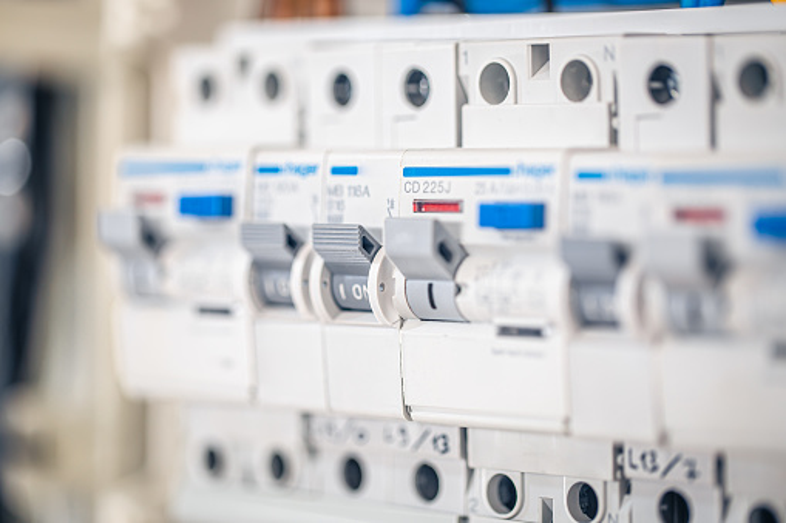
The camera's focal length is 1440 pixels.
How wide does the hand have to open to take the grey switch lever seen at <426, 266>? (in mm) Leave out the unit.

15

Need the red indicator button seen at <437, 205>'s length. (in mm) Leave out the unit.

11

How broad is the white plastic housing seen at <539, 93>? (in mm) Leave out the unit.

32

how far is the white plastic housing seen at <539, 93> from the grey switch lever seen at <426, 266> in real life
(in mm) Leave out the unit.

46

